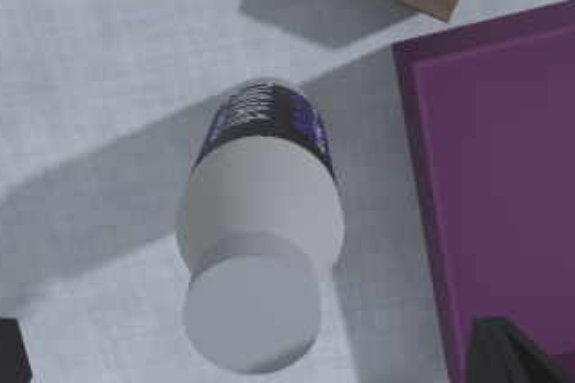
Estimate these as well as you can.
<question>Am I, at my fingertips, closer than 6 cm to the bottle at <259, 218>?
a: No b: Yes</question>
<answer>b</answer>
